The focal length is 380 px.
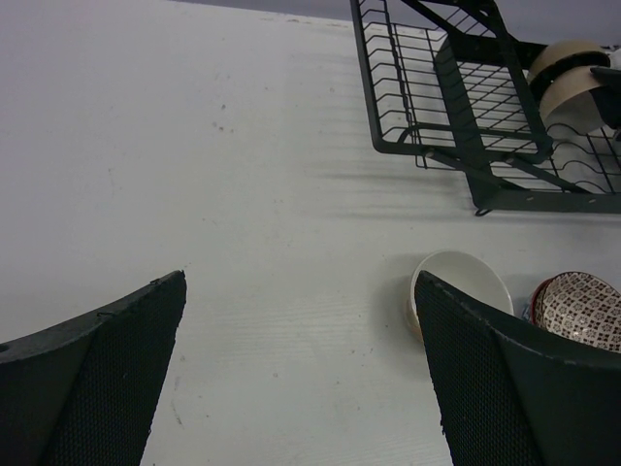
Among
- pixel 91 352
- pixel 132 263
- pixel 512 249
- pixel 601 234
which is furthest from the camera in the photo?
pixel 601 234

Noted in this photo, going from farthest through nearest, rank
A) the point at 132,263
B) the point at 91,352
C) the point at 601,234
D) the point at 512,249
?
the point at 601,234, the point at 512,249, the point at 132,263, the point at 91,352

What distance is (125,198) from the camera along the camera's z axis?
1.402 ft

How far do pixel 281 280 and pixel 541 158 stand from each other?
319 millimetres

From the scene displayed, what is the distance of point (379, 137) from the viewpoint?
1.213 feet

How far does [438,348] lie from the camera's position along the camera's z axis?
0.120m

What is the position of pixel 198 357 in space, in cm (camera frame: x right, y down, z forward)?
(-11.7, 12.1, 37.4)

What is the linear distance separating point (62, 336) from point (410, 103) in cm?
56.7

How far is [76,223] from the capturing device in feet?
1.328

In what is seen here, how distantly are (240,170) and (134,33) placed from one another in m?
0.270

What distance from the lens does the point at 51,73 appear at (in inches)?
18.82

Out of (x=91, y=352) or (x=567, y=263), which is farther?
(x=567, y=263)

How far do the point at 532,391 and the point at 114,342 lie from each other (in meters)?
0.096

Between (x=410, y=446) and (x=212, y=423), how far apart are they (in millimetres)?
198

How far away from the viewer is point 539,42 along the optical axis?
76.3cm

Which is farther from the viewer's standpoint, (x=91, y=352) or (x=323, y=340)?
(x=323, y=340)

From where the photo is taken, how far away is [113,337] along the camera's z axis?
0.095 m

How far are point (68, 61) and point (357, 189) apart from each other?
1.363ft

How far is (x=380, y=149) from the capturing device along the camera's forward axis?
375 mm

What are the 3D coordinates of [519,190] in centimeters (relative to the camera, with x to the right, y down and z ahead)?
(24.8, -5.5, 45.8)

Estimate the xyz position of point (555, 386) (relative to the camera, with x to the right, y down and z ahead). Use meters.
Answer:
(0.042, 0.026, 0.066)

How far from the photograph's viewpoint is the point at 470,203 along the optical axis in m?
0.524

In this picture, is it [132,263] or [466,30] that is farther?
[466,30]
